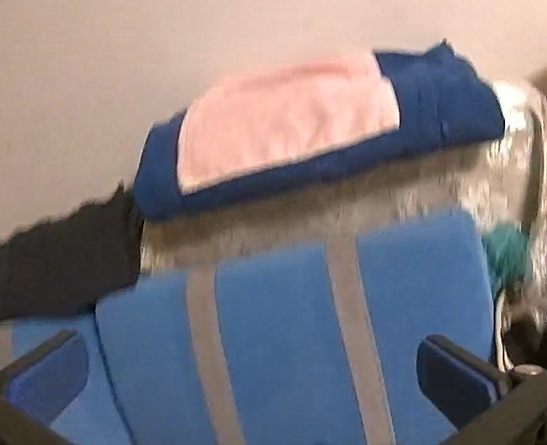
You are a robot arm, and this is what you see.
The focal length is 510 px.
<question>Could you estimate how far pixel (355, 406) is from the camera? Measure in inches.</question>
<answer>28</answer>
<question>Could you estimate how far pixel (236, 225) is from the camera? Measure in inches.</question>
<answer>33</answer>
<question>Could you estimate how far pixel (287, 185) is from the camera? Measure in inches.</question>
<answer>29</answer>
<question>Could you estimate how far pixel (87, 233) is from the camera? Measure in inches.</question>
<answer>35</answer>
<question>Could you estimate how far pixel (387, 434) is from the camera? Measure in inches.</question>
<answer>29</answer>
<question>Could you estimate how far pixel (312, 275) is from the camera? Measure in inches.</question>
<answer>29</answer>
